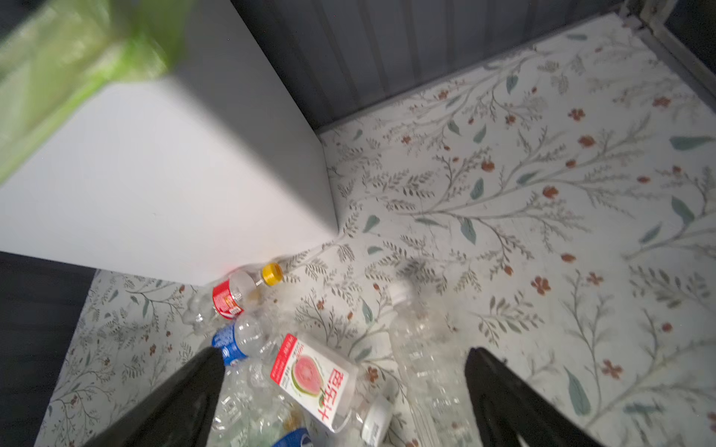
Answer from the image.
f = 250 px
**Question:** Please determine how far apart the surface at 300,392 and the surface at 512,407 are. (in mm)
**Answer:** 263

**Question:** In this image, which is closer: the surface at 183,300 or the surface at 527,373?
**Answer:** surface at 527,373

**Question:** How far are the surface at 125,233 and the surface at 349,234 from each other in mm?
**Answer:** 264

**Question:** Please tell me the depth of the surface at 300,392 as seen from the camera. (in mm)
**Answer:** 279

